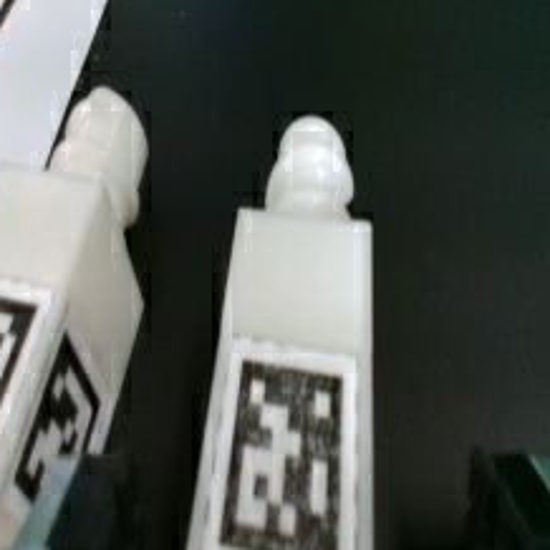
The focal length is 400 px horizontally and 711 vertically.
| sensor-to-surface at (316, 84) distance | 15.0 cm. |
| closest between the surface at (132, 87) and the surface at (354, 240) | The surface at (354, 240). |
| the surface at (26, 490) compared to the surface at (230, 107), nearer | The surface at (26, 490). |
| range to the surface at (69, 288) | 8.5 cm. |
